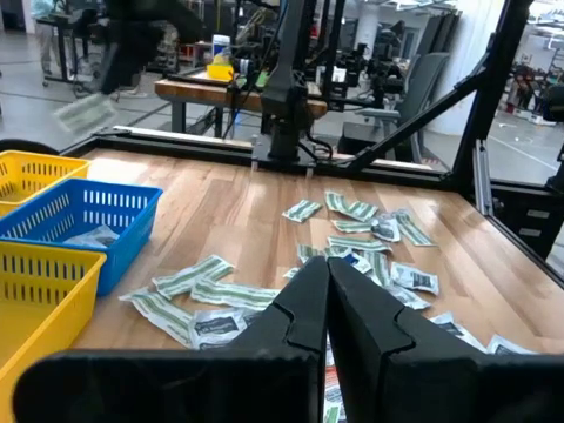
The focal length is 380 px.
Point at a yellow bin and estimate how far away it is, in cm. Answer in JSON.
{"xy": [5, 293], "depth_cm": 32.0}
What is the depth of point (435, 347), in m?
0.06
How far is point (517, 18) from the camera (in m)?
0.64
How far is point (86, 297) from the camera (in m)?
0.29
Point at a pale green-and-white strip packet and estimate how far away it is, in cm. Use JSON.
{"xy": [214, 268], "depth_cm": 41.6}
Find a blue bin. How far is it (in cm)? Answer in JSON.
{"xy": [84, 205], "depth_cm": 45.1}
